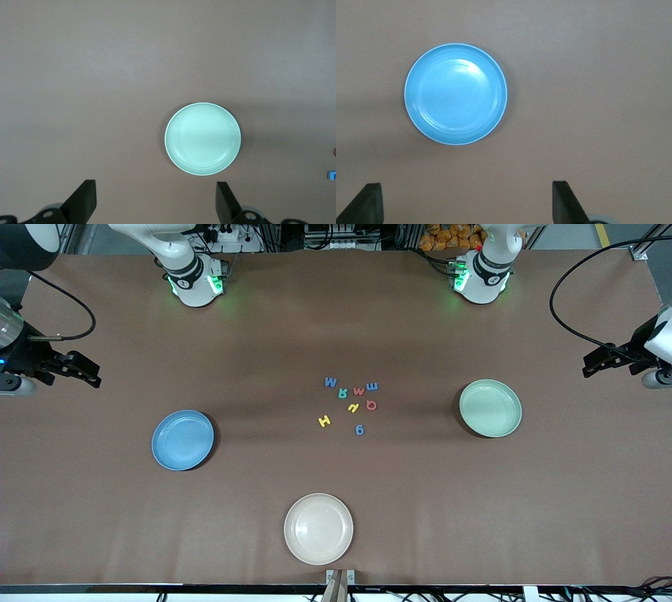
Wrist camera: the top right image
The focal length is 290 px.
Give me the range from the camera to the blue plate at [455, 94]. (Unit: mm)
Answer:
The camera sees the blue plate at [455, 94] at a depth of 572 mm.
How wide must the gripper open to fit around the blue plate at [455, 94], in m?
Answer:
The true width of the blue plate at [455, 94] is 0.198 m.
